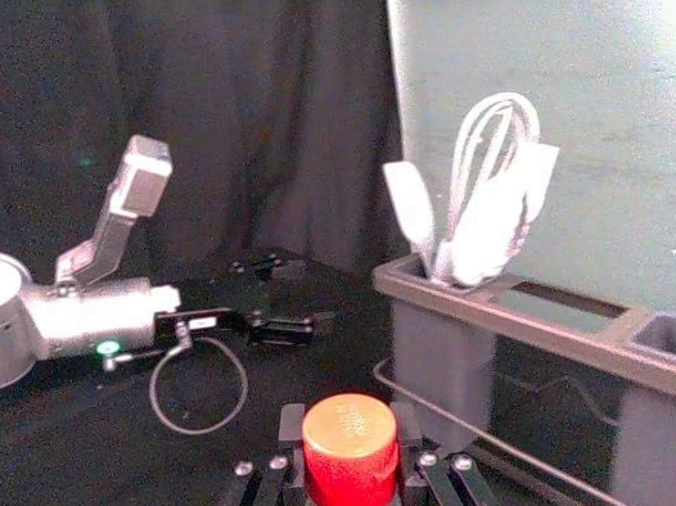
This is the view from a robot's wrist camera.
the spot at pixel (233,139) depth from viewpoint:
87.4 centimeters
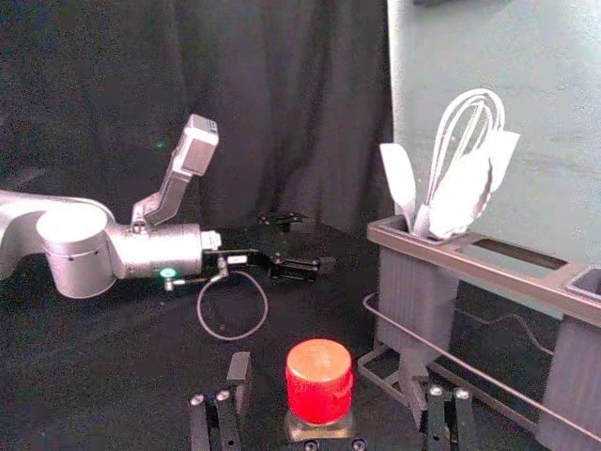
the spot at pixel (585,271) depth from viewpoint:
23.6 centimeters
